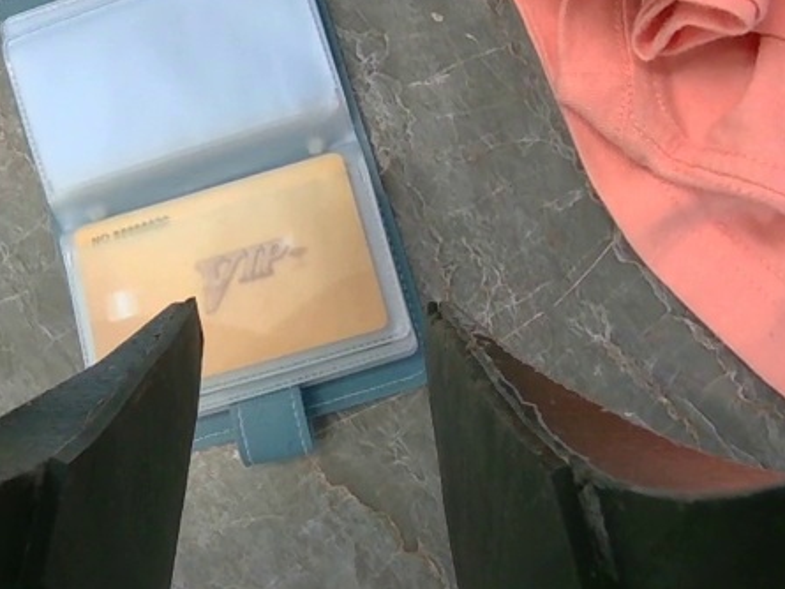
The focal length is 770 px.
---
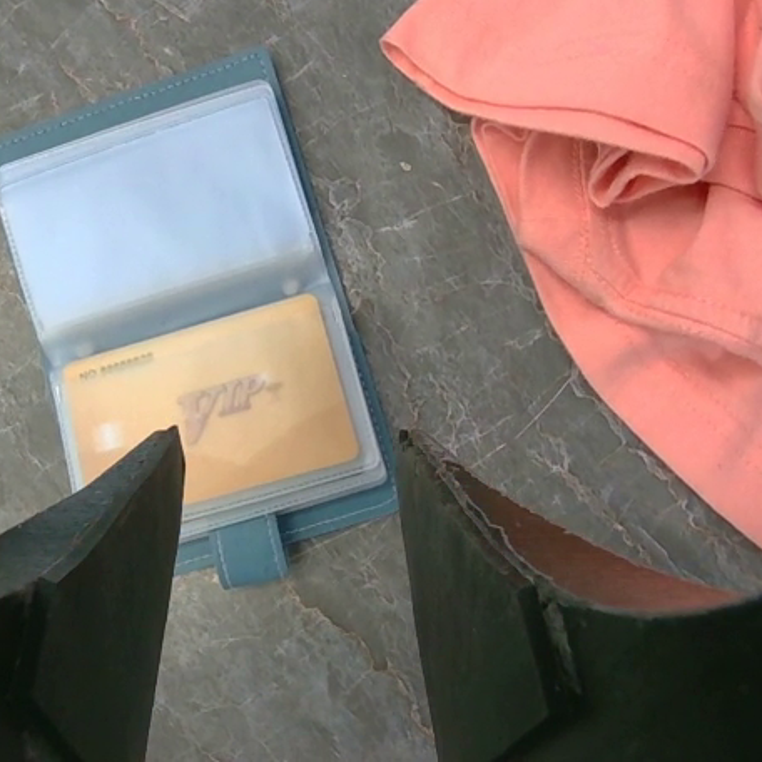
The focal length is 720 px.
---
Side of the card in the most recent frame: left.
